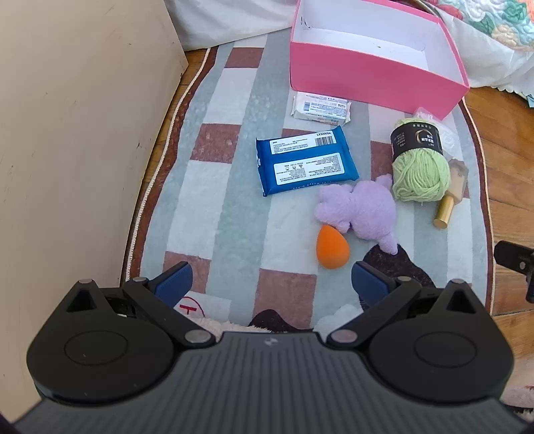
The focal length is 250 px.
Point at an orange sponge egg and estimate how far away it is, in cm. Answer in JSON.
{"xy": [332, 247], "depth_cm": 28.0}
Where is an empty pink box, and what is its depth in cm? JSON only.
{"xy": [367, 80], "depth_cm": 31.7}
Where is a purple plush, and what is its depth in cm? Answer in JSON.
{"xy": [360, 210], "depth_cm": 28.6}
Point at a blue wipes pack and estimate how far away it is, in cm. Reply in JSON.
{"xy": [305, 160], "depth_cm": 32.5}
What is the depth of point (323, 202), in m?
0.30
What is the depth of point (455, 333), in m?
0.05
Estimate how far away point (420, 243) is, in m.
0.30
